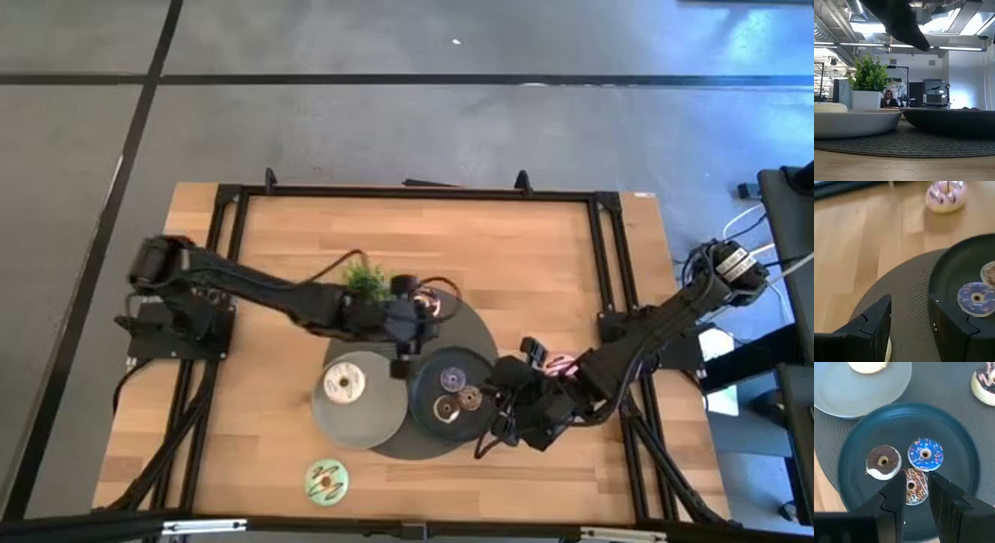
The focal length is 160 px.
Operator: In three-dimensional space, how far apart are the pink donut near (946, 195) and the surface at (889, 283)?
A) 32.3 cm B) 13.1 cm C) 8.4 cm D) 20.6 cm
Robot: D)
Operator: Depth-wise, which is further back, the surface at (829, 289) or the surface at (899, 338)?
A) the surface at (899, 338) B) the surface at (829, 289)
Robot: B)
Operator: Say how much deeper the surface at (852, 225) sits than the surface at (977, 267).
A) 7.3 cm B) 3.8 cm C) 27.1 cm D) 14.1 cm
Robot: D)
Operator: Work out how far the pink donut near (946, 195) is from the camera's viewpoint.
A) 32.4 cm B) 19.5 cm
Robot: A)
